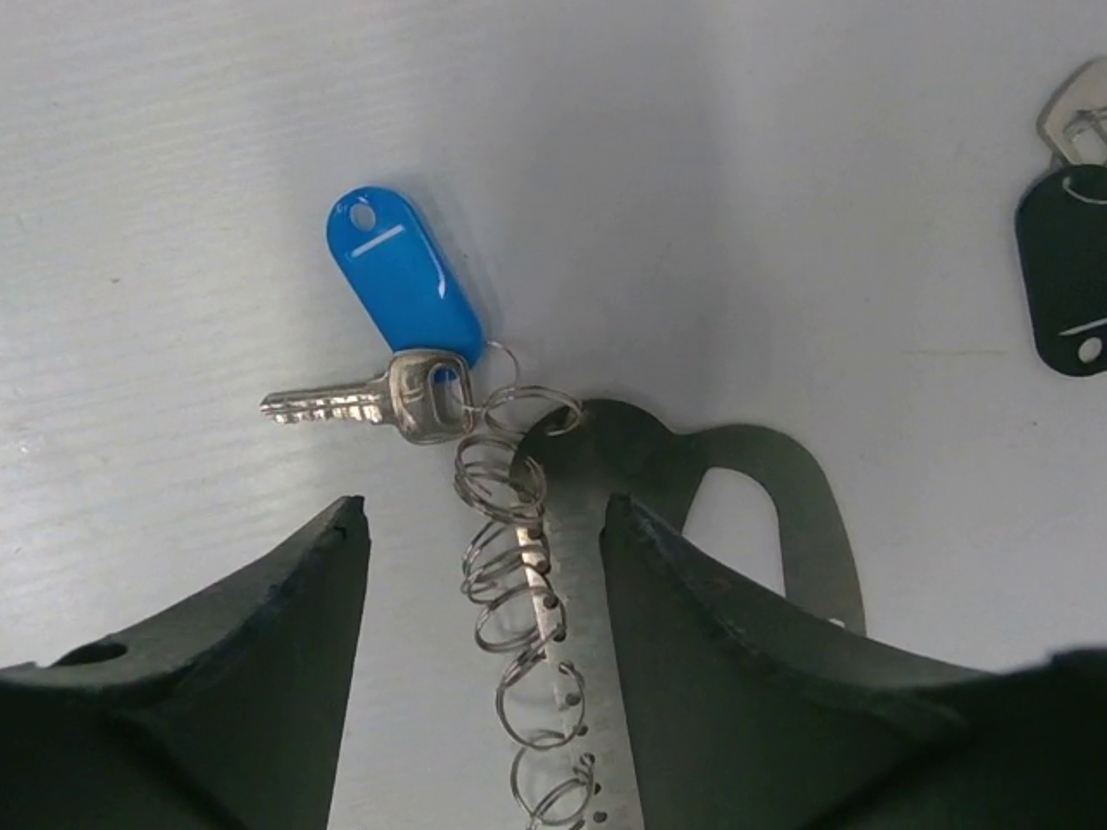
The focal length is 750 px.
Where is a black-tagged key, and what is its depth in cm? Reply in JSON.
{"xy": [1078, 242], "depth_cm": 16.4}
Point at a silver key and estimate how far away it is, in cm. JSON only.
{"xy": [405, 398], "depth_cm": 18.0}
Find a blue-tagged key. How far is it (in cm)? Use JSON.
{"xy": [400, 277], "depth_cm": 16.5}
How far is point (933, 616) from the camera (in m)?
0.193
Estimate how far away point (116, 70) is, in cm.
16.7
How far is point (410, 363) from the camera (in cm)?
17.6
